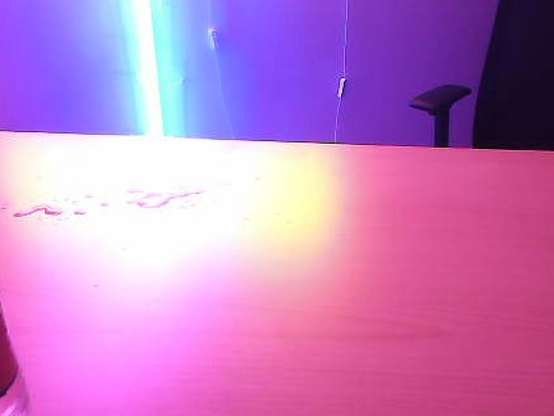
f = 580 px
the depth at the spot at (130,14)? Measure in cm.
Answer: Roughly 176.6 centimetres.
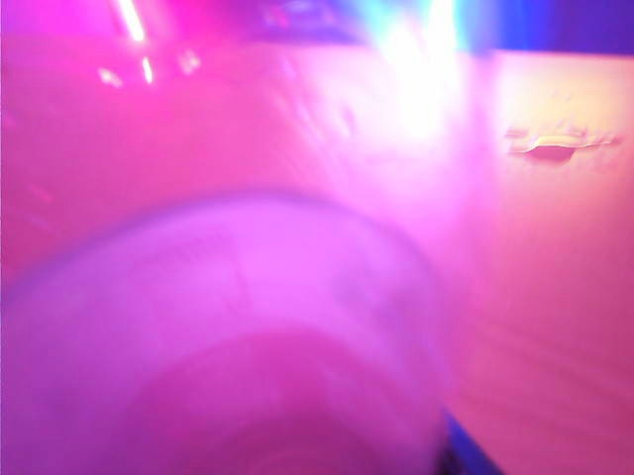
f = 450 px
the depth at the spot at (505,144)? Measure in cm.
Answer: Roughly 32.9 centimetres.
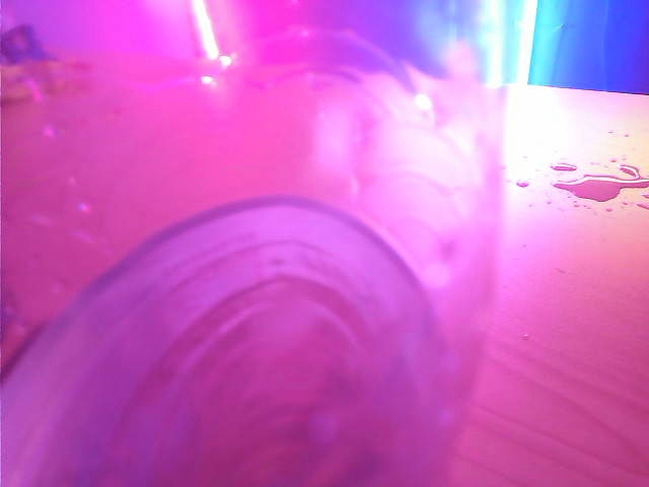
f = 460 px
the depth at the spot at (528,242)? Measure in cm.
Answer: Roughly 27.7 centimetres.
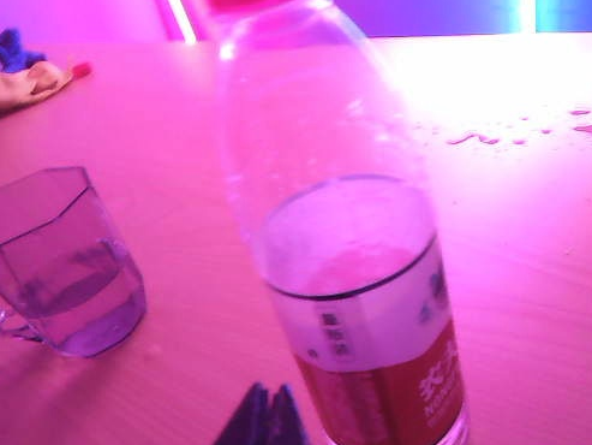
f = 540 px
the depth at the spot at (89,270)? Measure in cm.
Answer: Roughly 33.7 centimetres.
